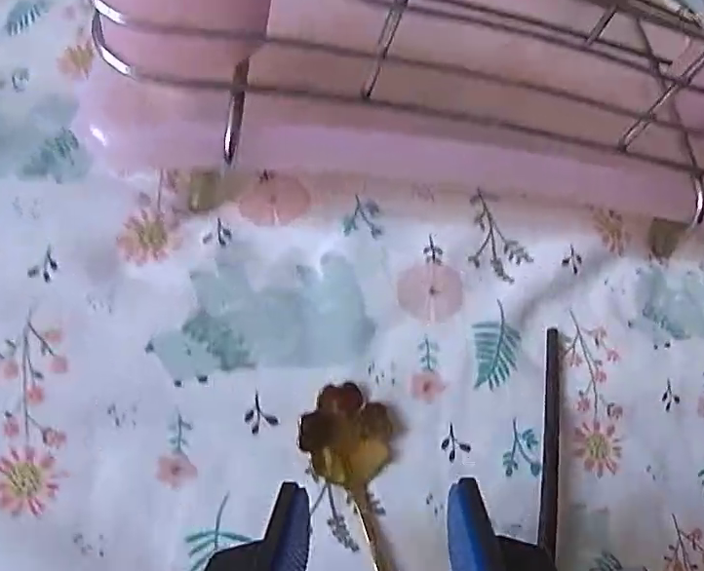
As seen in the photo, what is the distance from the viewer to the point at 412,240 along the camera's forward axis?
200 mm

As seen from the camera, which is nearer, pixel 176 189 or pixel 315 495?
pixel 315 495

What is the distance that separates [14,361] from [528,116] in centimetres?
17.9

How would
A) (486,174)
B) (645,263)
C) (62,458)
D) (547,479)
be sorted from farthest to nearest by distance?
(645,263) → (486,174) → (547,479) → (62,458)

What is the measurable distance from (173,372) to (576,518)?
0.130m

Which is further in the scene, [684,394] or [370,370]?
[684,394]

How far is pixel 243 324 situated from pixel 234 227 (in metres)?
0.036

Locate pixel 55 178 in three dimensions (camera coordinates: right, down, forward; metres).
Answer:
(-0.100, -0.038, 0.184)

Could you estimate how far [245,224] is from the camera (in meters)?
0.193

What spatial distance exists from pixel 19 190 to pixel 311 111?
10.1cm

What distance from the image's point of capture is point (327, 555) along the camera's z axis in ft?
0.490

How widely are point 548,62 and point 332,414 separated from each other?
14.9cm

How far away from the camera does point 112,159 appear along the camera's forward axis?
168mm

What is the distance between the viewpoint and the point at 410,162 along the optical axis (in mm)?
184

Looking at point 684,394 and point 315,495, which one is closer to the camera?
point 315,495

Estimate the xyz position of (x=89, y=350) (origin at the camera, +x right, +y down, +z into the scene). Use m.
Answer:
(-0.075, 0.017, 0.159)

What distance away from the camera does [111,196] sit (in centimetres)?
18.8

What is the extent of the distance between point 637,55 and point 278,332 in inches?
7.54

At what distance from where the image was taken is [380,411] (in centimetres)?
17.1

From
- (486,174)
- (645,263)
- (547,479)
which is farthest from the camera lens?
(645,263)

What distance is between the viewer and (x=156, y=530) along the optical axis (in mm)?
143

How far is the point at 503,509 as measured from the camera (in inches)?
6.48

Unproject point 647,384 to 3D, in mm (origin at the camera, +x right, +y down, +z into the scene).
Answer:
(106, 34, 196)
